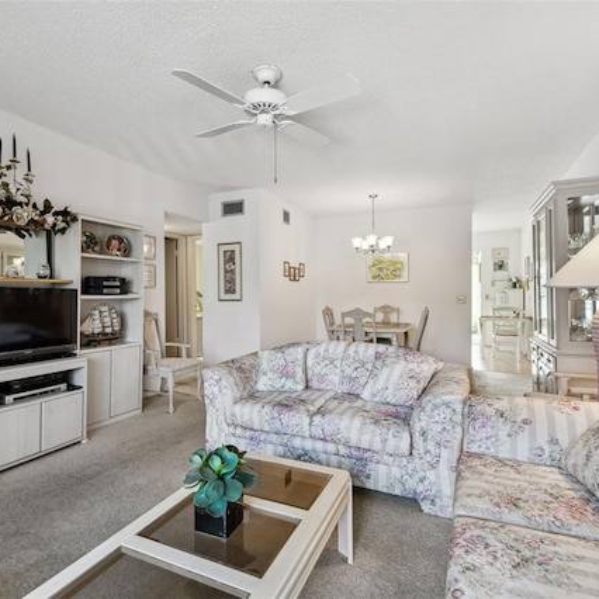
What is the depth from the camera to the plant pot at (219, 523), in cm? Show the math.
Opposite edges: (193, 518), (243, 518)
Real size across the line of sight ~ 18.5 cm
Size in the image = 243 - 193 = 50 px
Focal length ~ 400 px
Distance = focal length * real size / size in the image = 400 * 18.5 / 50 = 148.0 cm
